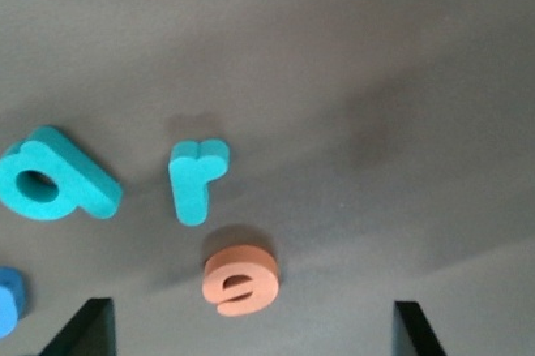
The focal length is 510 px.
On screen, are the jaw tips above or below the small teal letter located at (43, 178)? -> below
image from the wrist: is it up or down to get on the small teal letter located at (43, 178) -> up
